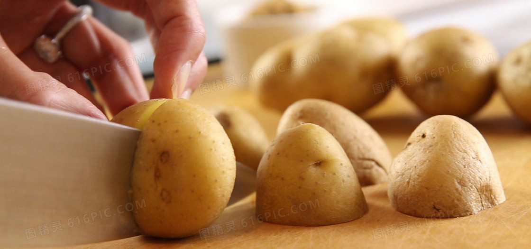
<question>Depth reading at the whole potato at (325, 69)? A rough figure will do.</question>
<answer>51 cm</answer>
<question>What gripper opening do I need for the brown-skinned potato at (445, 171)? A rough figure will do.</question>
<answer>4 cm</answer>
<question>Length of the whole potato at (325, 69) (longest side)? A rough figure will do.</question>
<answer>9 cm</answer>
